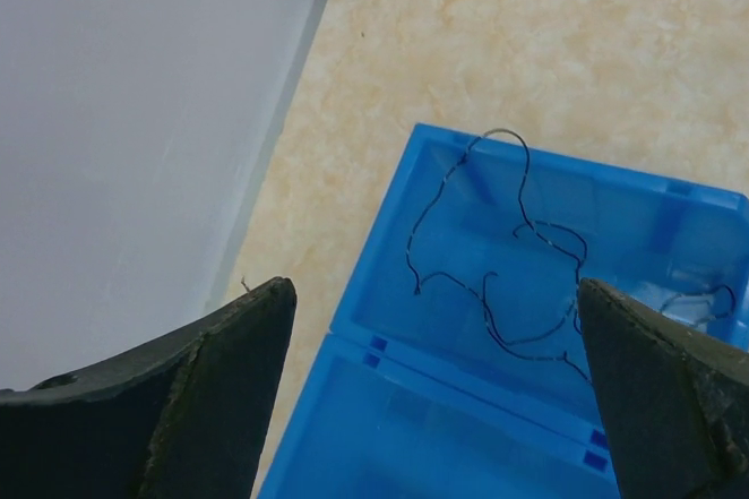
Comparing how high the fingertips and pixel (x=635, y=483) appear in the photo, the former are higher.
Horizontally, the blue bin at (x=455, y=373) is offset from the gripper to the right.
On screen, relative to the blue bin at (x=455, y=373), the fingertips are higher.
